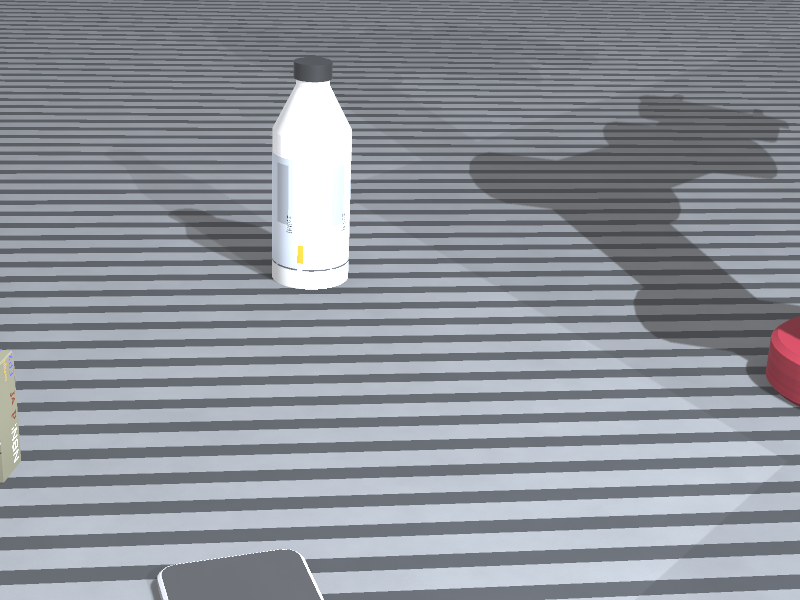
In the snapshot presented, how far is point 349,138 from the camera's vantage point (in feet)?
3.489

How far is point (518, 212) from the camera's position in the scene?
50.80 inches

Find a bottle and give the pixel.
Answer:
(311, 182)

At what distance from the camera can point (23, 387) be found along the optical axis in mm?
905

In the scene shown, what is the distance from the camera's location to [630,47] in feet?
6.712

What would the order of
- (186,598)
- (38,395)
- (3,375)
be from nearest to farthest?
(186,598) → (3,375) → (38,395)

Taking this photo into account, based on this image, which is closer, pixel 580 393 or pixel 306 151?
pixel 580 393

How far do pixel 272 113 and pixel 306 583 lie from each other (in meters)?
0.982

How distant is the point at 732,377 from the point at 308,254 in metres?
0.339

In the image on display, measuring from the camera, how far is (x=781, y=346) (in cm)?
93.2

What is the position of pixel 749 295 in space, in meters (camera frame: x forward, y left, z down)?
(1.112, -0.284, -0.004)

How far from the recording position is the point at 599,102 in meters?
1.713

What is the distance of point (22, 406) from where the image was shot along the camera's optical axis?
0.879 meters

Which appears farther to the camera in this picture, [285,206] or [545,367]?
[285,206]

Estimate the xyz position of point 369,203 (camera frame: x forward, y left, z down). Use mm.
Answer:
(1298, 29, -92)

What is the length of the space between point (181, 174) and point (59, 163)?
0.420 feet

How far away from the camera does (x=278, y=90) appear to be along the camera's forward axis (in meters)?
1.706

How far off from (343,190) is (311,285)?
0.080m
